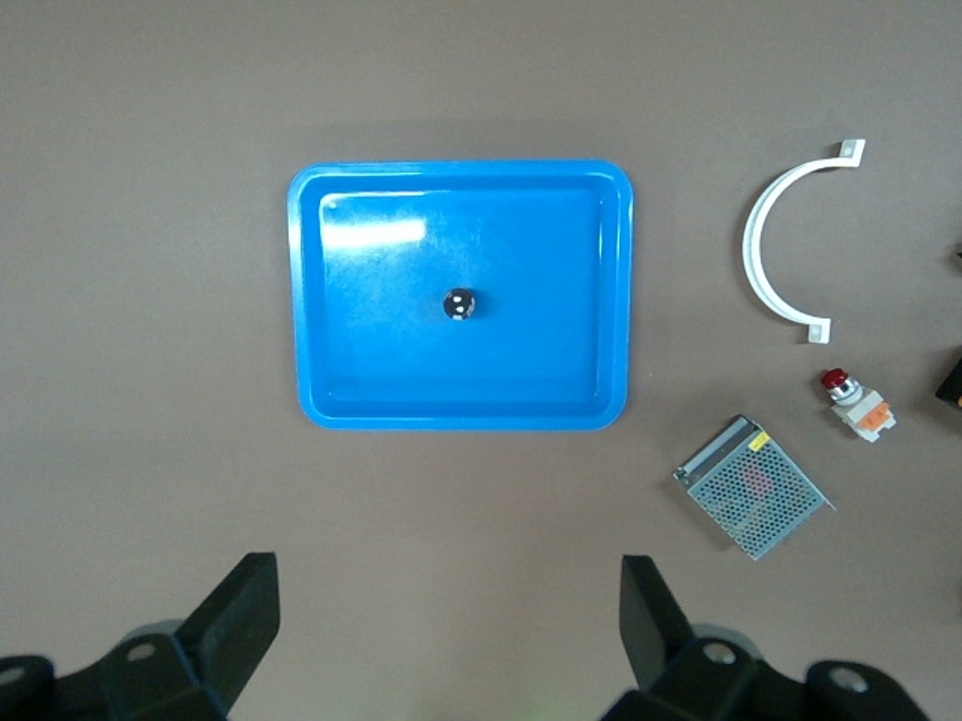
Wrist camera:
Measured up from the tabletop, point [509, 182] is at 0.016 m.
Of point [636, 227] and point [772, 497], point [636, 227] is lower.
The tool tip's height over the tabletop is 0.457 m.
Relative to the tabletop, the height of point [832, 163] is 0.022 m.
